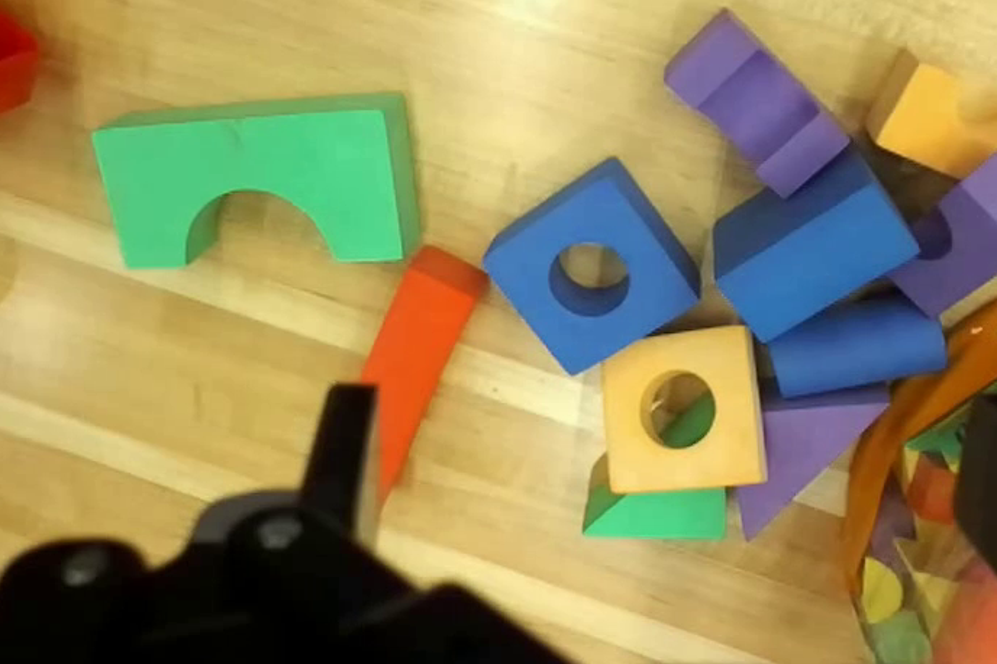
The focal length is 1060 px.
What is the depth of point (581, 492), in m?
0.591
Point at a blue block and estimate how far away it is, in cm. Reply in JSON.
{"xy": [813, 231], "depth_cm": 43.6}
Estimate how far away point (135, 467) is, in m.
0.645
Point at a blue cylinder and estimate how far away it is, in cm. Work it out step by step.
Location: (855, 347)
Edges: (768, 365), (938, 323)
Size in the image = √((938 − 768)² + (365 − 323)²) = 175 px
Actual size ≈ 7.6 cm
Distance = focal length × actual size / size in the image = 1060 × 7.6 / 175 = 46.0 cm
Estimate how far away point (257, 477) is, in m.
0.630
